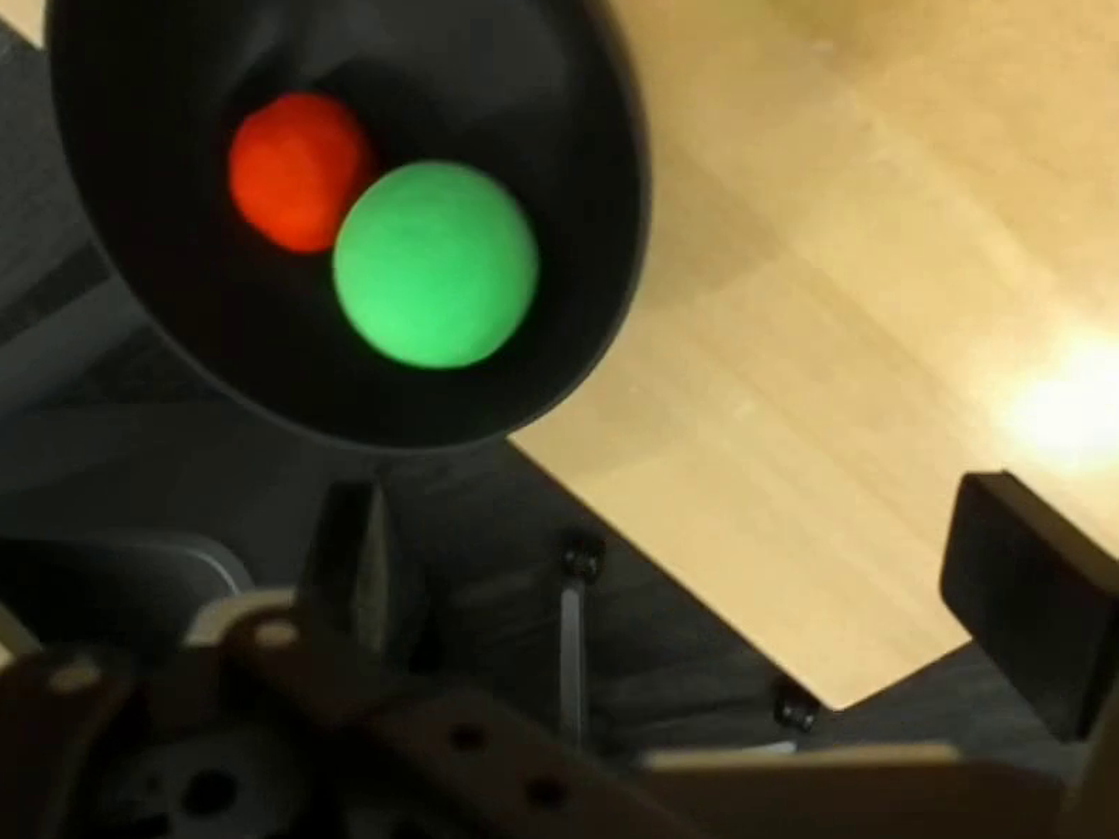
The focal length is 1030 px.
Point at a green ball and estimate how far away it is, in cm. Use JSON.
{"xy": [436, 254], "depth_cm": 27.9}
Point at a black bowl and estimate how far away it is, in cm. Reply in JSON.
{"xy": [475, 63], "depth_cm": 30.7}
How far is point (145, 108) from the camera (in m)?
0.30
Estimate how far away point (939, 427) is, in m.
0.32
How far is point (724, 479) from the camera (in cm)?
35.8
